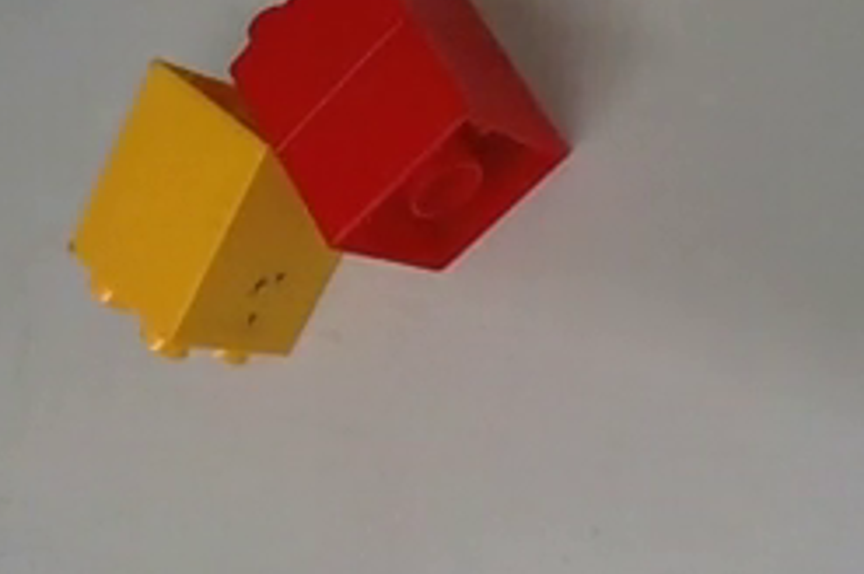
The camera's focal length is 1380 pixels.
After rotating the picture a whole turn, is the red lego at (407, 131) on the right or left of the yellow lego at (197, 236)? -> Right.
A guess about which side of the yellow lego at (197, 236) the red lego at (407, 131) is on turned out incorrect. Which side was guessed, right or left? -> Left.
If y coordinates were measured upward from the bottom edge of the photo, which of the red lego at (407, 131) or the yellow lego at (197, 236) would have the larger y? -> The red lego.
